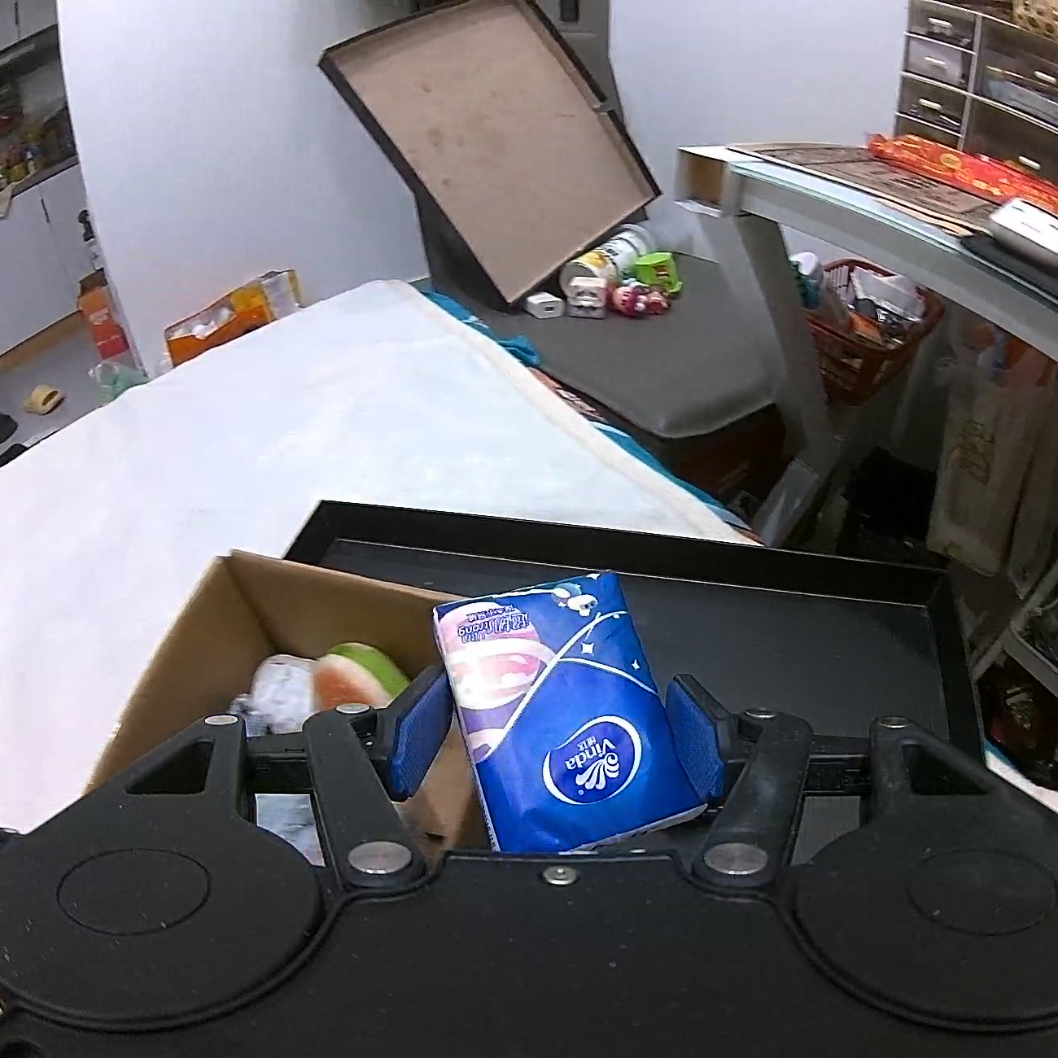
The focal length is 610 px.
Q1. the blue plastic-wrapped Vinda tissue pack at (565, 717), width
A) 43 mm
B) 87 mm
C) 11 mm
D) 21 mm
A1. A) 43 mm

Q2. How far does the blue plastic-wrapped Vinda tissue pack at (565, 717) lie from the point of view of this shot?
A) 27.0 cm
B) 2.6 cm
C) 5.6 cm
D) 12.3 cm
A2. D) 12.3 cm

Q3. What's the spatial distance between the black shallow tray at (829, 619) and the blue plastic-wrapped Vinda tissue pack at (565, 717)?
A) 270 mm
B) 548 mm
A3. A) 270 mm

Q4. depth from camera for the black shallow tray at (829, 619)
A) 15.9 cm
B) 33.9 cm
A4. B) 33.9 cm

